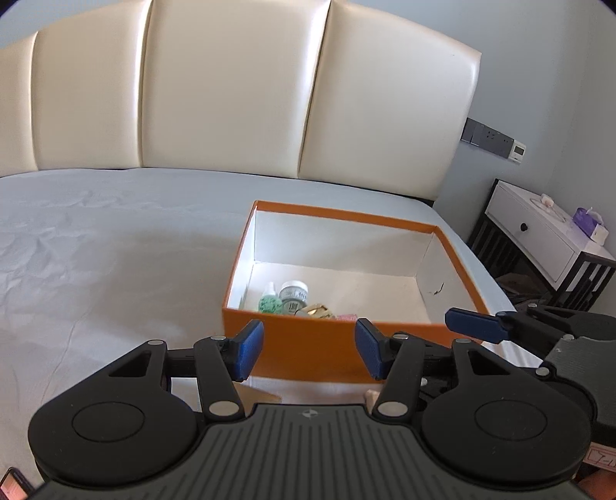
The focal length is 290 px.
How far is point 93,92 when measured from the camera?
1.748 ft

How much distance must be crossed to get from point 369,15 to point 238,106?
41.4 cm

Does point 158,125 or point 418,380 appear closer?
point 418,380

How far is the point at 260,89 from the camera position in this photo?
0.621 meters

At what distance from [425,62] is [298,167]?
46.8 centimetres

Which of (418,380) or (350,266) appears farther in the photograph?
(350,266)

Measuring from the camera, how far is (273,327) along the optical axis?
0.255 m

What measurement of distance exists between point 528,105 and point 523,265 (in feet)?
2.464

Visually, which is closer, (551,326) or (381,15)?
(551,326)

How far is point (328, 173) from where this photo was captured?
0.778 m

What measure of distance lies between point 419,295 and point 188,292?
1.211 feet

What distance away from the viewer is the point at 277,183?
0.748m

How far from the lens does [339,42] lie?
1.831ft

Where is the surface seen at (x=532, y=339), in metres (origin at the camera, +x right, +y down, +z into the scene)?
(0.139, 0.052, 0.134)

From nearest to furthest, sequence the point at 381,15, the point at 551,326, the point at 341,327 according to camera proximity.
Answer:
the point at 551,326
the point at 341,327
the point at 381,15

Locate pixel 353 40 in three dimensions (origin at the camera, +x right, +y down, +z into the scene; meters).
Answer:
(0.109, -0.531, 0.553)

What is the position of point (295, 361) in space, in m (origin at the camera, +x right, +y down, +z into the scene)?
(-0.015, 0.109, 0.287)

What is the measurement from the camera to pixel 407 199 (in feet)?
2.733

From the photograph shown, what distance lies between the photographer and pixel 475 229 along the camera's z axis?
40.79 inches

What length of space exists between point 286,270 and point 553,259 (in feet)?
2.541

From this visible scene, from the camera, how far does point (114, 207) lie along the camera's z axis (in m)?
0.538

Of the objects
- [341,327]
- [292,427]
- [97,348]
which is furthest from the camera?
[97,348]

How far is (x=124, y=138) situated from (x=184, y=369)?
0.820 metres
